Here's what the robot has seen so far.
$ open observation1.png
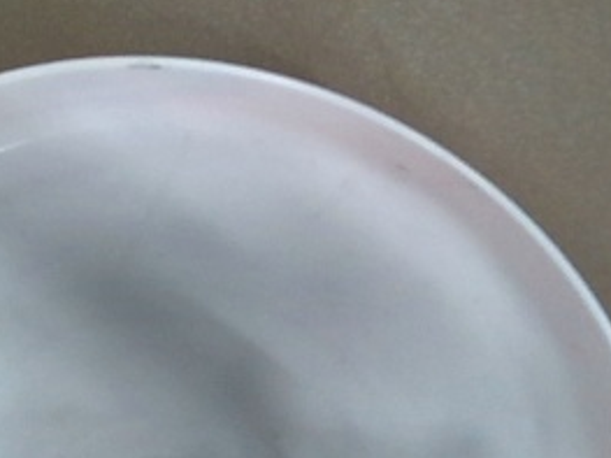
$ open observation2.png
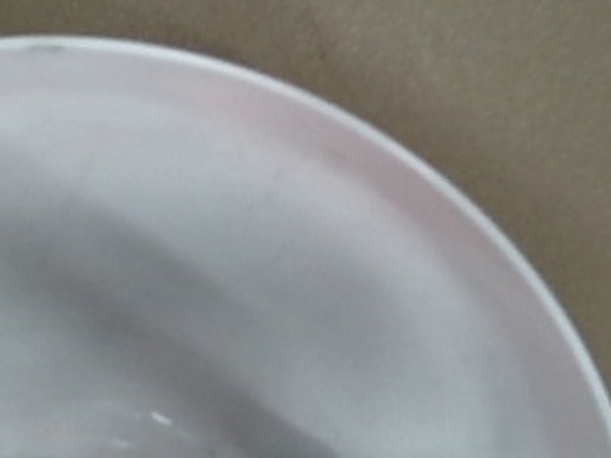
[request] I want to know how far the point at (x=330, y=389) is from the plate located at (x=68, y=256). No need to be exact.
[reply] 50 millimeters
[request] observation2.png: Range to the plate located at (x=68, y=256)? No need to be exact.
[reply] 150 millimeters
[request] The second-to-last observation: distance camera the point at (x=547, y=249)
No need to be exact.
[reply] 152 millimeters
